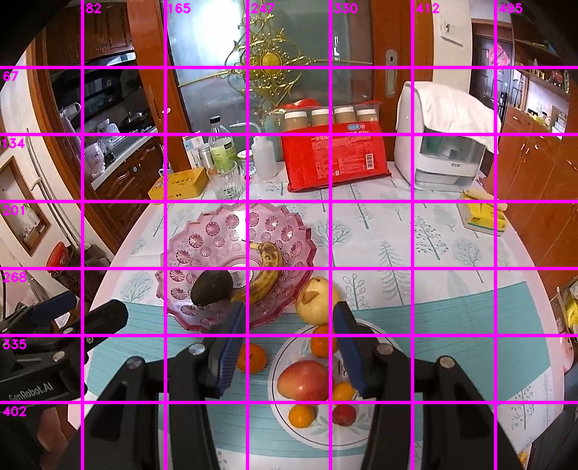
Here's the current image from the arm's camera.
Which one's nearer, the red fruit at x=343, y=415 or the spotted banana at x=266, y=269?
The red fruit is closer.
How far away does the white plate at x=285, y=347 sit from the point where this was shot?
Its depth is about 309 mm.
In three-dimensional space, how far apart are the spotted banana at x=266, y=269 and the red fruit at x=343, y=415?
I get 248 mm.
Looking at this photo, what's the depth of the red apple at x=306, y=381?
That's 217 mm.
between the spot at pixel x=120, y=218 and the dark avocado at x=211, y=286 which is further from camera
Farther: the spot at pixel x=120, y=218
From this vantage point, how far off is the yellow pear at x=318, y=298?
Somewhere near 298 mm.
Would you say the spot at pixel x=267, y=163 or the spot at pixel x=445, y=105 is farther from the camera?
The spot at pixel x=267, y=163, it's more distant.
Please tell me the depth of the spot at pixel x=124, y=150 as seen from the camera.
1168 mm from the camera.
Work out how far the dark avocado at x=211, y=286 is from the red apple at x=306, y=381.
Looks like 199 mm.
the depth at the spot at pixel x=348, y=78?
It's about 504 mm away.
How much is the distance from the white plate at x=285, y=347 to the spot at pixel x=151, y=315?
~270 mm
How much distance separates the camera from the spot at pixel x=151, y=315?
357 mm, roughly.
